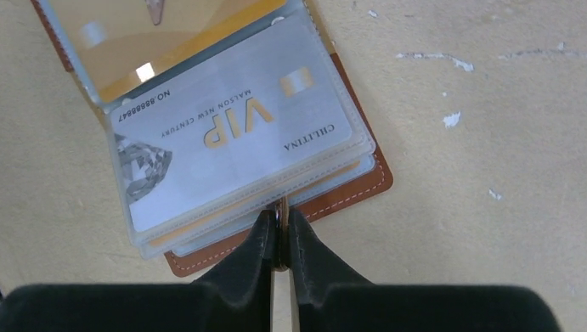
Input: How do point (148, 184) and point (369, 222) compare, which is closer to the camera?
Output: Point (148, 184)
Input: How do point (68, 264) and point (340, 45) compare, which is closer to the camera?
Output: Point (340, 45)
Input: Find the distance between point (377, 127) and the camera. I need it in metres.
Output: 0.153 metres
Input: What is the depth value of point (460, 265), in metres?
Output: 0.160 metres
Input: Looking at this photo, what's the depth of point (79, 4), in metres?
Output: 0.144 metres
